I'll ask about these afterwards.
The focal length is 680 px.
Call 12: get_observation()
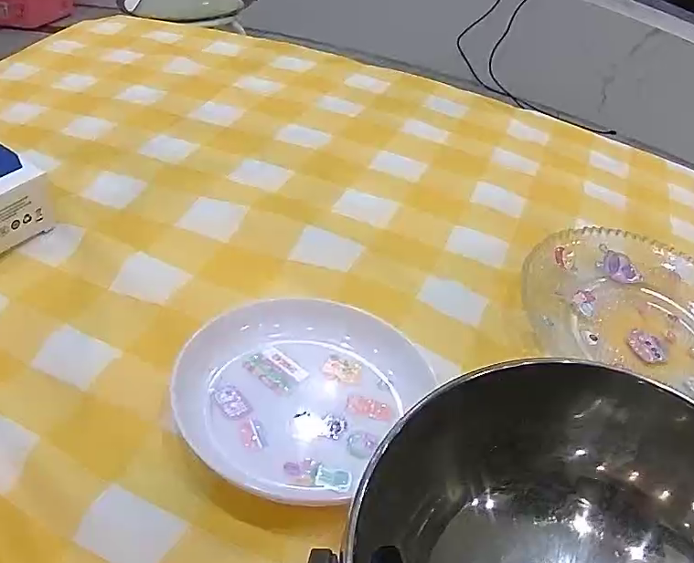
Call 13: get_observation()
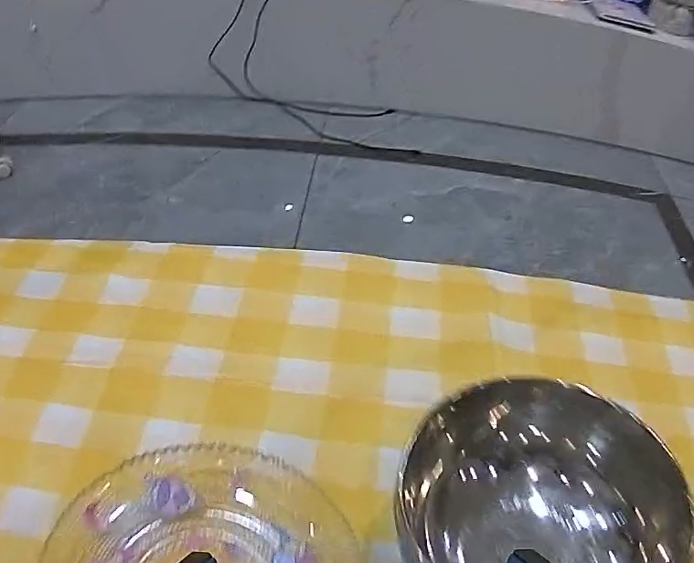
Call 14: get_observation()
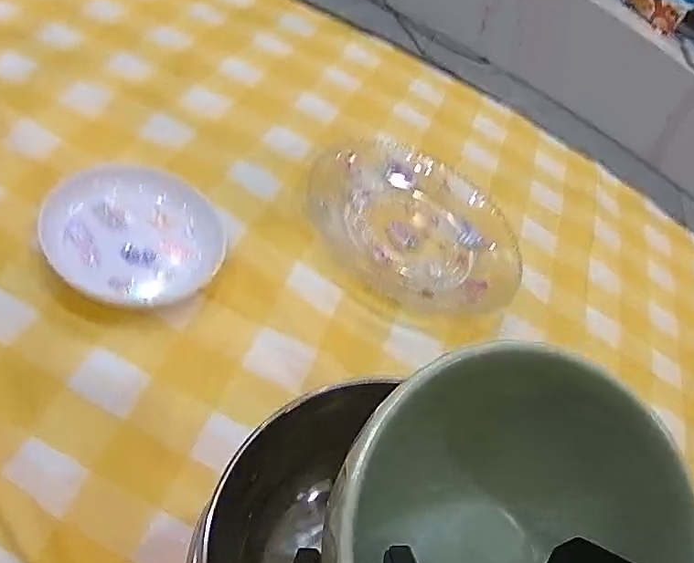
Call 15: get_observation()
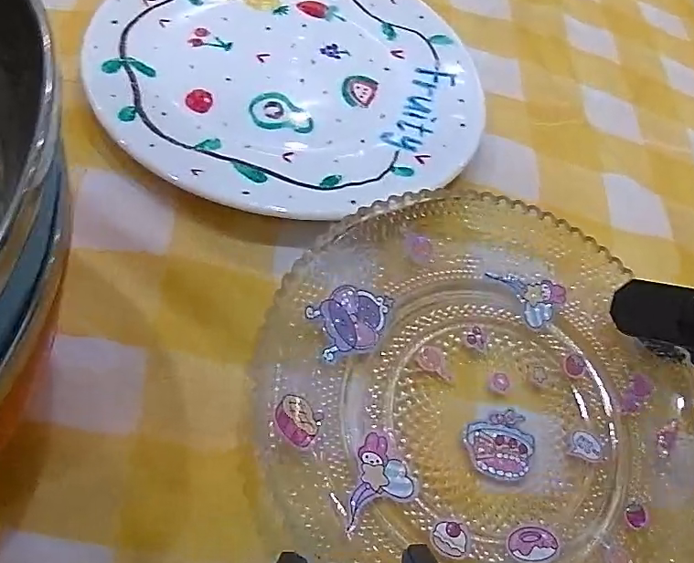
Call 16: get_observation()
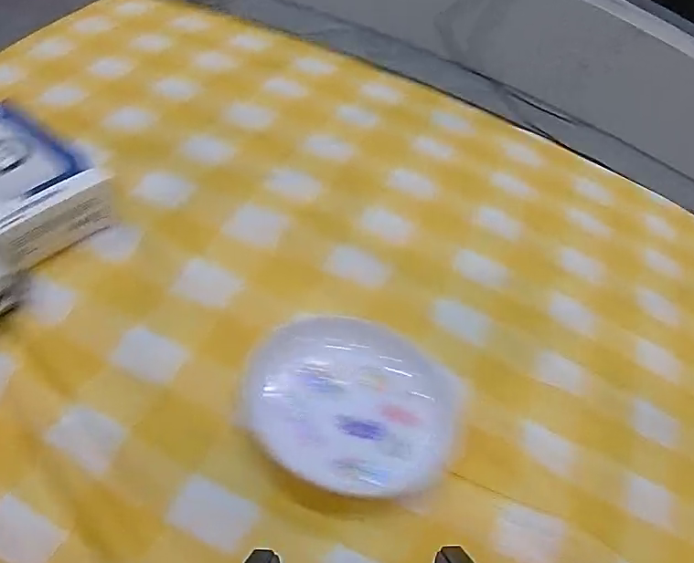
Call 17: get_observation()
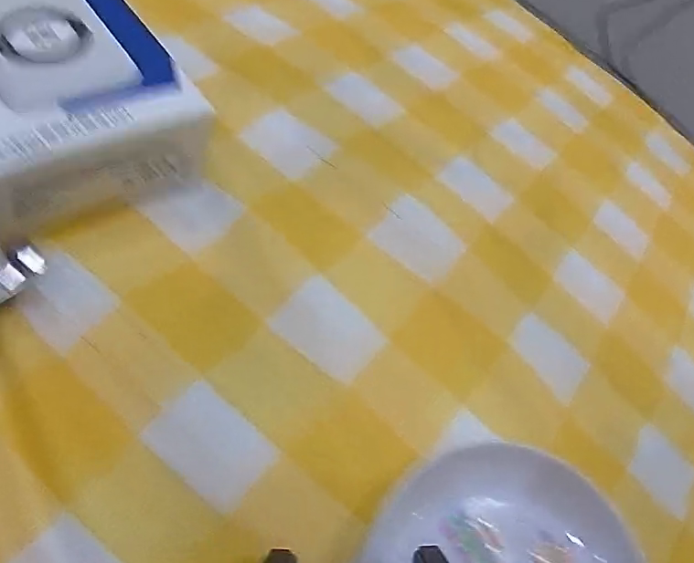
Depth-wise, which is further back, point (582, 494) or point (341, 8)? Point (341, 8) is further away.
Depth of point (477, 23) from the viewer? 38.2 centimetres, roughly.
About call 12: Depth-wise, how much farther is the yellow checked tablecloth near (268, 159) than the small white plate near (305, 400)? It's 14.2 centimetres deeper.
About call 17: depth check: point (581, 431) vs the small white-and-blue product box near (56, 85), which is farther The farther one is point (581, 431).
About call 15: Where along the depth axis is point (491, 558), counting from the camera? I'd estimate 16.7 centimetres.
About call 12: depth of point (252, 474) Around 21.3 centimetres.
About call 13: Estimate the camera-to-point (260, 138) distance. Roughly 141.9 centimetres from the viewpoint.
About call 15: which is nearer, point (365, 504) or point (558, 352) Point (365, 504), it seems.
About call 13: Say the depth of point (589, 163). It's about 146.1 centimetres away.
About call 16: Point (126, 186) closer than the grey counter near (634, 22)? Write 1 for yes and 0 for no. 1
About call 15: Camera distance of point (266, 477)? The camera is 16.5 centimetres from point (266, 477).
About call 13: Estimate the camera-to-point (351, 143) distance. Somewhere near 143.1 centimetres.
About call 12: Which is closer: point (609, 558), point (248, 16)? point (609, 558)
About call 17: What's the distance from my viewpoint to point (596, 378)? Its depth is about 24.0 centimetres.
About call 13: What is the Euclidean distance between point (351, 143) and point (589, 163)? I get 53.4 centimetres.
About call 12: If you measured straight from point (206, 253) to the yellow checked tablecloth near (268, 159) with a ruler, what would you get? ~9.7 centimetres
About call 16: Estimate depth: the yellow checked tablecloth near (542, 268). Approximately 42.2 centimetres.
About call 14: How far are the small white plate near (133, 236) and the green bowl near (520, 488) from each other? About 24.0 centimetres apart.
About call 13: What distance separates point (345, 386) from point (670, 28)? roughly 146.5 centimetres
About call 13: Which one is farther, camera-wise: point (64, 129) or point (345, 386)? The more distant is point (64, 129).
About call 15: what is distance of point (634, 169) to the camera About 27.1 centimetres from the camera.
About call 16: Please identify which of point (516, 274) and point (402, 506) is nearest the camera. Point (402, 506) sits closer.
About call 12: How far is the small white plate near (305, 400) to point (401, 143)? My estimate is 22.9 centimetres.
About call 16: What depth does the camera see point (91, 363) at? It's roughly 28.3 centimetres from the lens.
